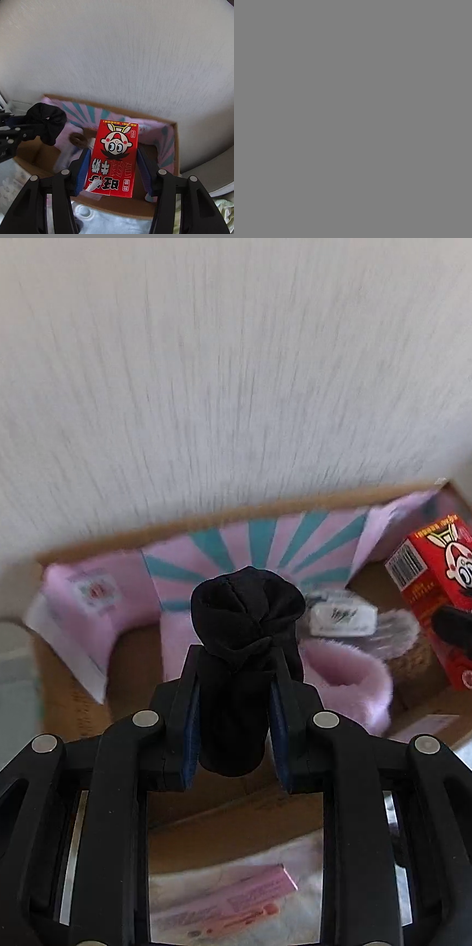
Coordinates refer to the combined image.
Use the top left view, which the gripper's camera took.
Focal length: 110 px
As far as I can tell, the open cardboard box located at [176, 144] is 6 inches from the camera.
Point [62, 57] lies at roughly 6 inches from the camera.
For point [50, 44] versus point [95, 96], closer to the camera is point [50, 44].
Point [152, 60] lies at a distance from the open cardboard box located at [176, 144] of about 5 inches.
